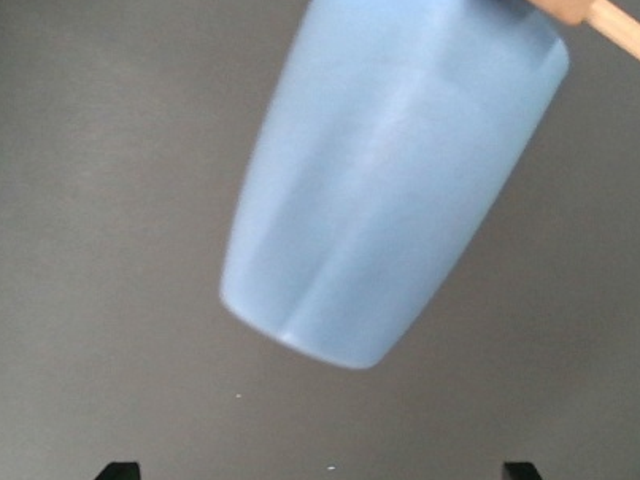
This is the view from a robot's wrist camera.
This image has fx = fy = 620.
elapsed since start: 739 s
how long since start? 739 s
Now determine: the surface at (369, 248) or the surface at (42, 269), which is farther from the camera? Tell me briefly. Looks like the surface at (42, 269).
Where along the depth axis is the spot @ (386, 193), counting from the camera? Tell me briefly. Roughly 15.8 cm.
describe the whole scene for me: A smooth light blue tapered object, slightly blurred, sits at an angle in front of a plain grey surface. A piece of light wood or wood-coloured material shows at the top right corner. There are two small white specks on the surface and two black tips at the bottom edge, probably the gripper's.
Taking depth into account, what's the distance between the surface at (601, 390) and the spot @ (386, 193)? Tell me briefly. About 57.8 cm, straight-line.
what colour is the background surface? It's a dull brownish grey.
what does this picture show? A close view of a light blue tapered object with a tan, wood-like piece by its upper end, against a plain grey surface.
